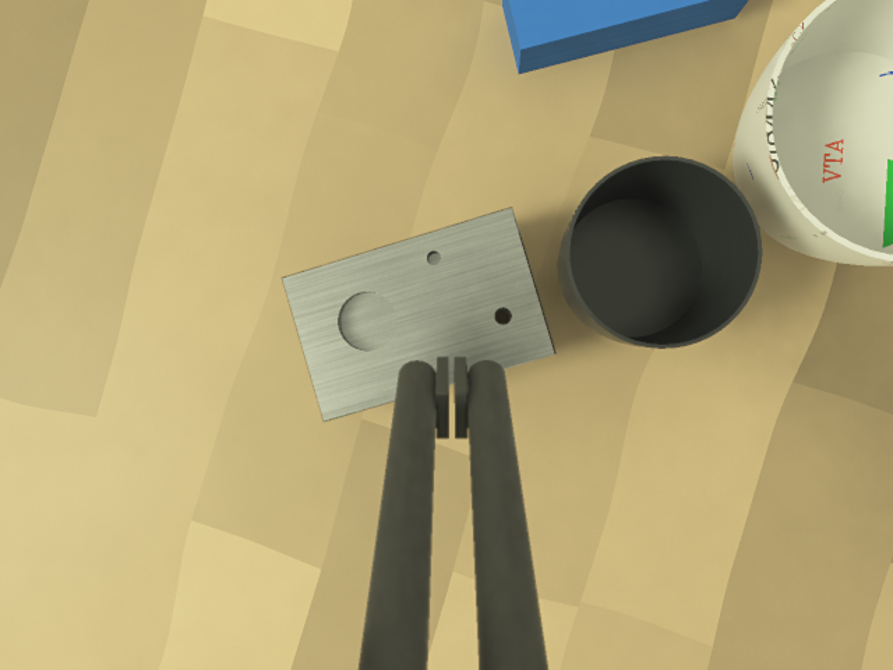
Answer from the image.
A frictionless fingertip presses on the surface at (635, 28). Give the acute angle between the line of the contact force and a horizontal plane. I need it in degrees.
0
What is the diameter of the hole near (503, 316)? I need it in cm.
0.5
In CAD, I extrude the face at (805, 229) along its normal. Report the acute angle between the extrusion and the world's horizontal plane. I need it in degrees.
2
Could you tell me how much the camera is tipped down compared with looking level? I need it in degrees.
86
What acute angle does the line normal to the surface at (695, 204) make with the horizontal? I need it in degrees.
3
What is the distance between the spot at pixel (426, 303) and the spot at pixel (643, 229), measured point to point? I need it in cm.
7.5
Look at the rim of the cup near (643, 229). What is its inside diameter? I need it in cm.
4.7
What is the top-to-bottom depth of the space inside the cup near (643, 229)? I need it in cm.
4.2
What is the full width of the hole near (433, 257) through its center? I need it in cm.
0.4
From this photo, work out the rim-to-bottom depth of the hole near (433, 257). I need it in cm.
0.6
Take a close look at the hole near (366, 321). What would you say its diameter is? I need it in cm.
1.7
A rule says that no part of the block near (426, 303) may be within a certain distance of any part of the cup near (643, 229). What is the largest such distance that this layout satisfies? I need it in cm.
0.8
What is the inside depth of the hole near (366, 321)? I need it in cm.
0.4
